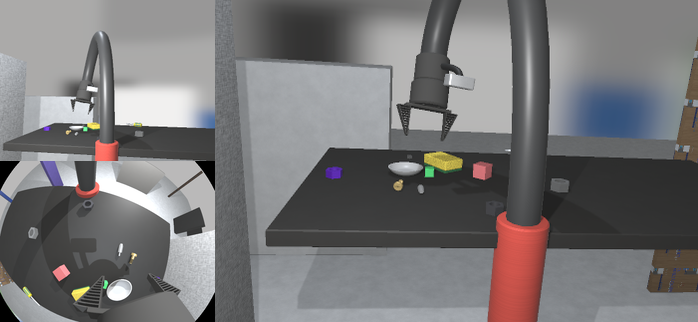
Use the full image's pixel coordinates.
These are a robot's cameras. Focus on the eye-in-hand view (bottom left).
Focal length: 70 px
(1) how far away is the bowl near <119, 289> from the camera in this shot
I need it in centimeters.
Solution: Around 20.2 centimeters.
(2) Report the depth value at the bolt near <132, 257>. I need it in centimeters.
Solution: Around 21.0 centimeters.
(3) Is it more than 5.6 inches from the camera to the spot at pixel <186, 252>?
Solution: Yes.
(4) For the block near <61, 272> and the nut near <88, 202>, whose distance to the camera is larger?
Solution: The nut.
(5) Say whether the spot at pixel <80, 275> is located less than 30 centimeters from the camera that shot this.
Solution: Yes.
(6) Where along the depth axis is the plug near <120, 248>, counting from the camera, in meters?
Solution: Around 0.209 meters.
